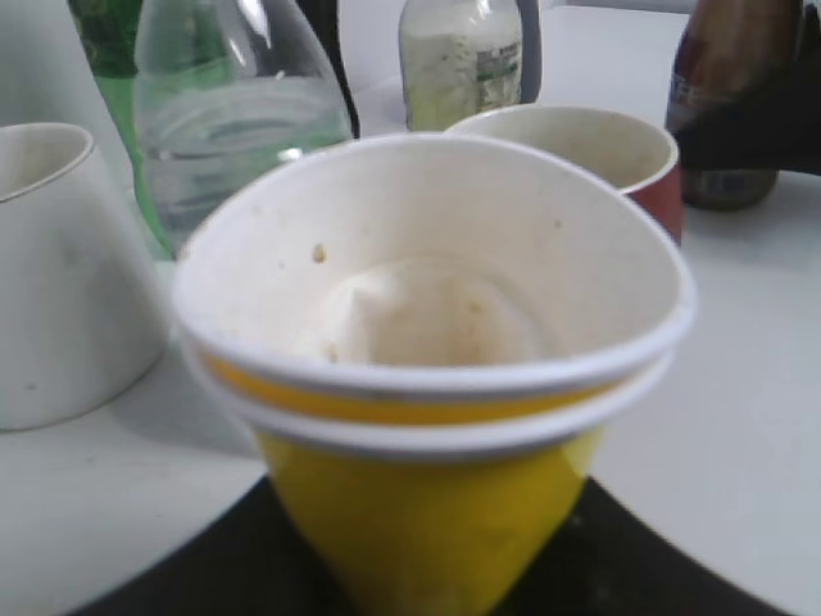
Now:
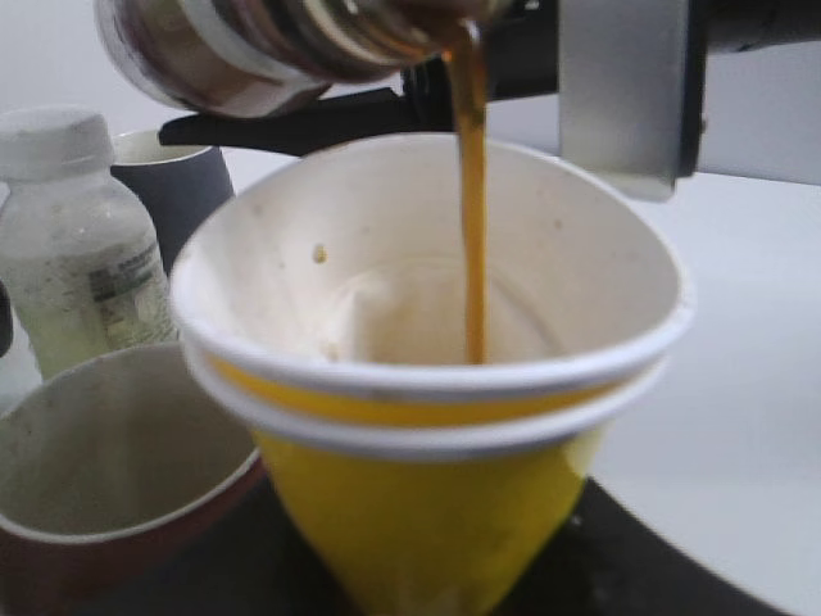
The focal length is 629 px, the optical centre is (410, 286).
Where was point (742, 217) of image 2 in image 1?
out of view
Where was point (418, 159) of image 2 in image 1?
moved
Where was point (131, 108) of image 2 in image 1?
out of view
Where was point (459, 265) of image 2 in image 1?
moved
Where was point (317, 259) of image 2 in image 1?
moved
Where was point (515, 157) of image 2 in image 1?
moved
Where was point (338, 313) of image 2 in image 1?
moved
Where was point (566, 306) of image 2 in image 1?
moved
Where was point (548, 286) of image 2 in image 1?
moved
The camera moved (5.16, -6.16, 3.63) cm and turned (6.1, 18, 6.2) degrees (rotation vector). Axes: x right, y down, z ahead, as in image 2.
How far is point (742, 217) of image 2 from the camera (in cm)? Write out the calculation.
Match in image 1: out of view, so can't triangulate
Estimated depth ≈ 48.3 cm
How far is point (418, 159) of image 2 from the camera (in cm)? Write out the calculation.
Match in image 1: it moved, so can't triangulate
Estimated depth ≈ 11.5 cm
